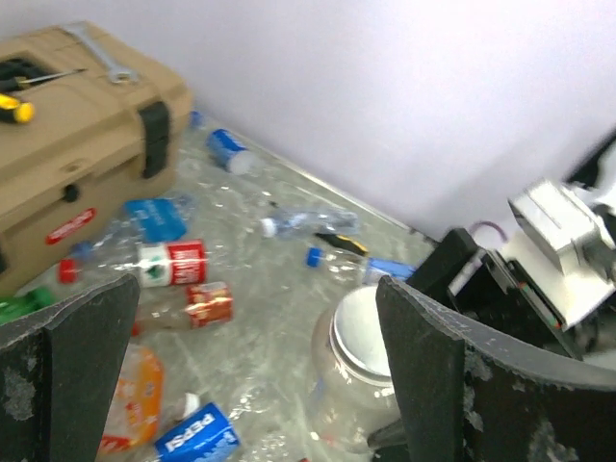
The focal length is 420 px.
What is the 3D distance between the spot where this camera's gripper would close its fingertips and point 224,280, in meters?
0.491

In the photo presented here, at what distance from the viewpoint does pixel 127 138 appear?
50.5 centimetres

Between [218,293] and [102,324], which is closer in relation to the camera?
[102,324]

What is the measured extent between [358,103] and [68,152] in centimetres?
49.6

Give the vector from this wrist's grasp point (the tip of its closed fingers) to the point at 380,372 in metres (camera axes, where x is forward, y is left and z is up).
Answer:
(0.058, -0.054, -0.051)

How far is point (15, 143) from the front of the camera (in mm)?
411

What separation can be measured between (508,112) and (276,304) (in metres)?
0.461

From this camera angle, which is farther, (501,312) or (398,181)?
(398,181)

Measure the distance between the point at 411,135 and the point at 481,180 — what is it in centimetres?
14.4

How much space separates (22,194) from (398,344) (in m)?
0.437

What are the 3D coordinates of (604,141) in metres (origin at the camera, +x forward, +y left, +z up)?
(0.520, -0.350, 0.107)

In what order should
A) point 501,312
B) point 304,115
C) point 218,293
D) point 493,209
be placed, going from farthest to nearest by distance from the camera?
point 304,115 > point 493,209 > point 218,293 > point 501,312

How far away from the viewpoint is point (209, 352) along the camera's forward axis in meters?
0.543

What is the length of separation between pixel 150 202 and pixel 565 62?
0.625 metres

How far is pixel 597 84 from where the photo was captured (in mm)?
598

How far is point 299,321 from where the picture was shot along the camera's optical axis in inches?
24.14

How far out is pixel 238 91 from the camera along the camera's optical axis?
2.816ft

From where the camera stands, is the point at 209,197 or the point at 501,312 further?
the point at 209,197

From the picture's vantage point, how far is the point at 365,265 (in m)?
0.671

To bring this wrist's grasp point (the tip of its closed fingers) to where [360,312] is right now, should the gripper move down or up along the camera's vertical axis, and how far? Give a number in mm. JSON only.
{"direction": "down", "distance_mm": 25}

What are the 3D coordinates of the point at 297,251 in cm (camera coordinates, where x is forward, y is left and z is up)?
(70.1, 1.8, -3.5)

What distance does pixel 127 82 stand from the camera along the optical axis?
0.521 meters

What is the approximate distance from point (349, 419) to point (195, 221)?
0.500 meters

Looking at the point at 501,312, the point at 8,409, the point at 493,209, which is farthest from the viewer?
the point at 493,209

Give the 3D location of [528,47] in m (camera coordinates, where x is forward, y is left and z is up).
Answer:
(0.604, -0.306, 0.256)

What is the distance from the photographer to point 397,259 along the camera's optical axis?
0.756 metres

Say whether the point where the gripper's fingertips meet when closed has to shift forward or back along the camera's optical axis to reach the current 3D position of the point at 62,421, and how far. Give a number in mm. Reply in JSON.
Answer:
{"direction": "back", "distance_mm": 56}
